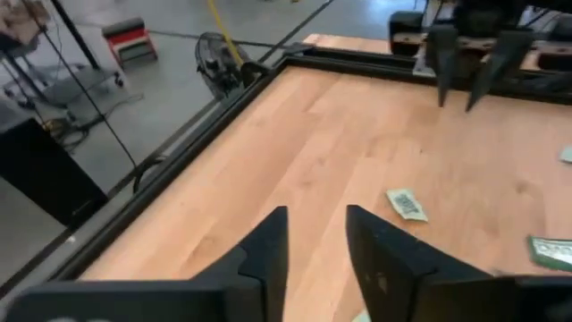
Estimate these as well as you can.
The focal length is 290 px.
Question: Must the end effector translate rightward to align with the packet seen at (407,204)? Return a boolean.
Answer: True

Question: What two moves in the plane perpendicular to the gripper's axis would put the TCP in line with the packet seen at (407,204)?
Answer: Right: 0.146 meters / down: 0.125 meters

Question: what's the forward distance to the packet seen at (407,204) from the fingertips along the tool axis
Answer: ~0.244 meters

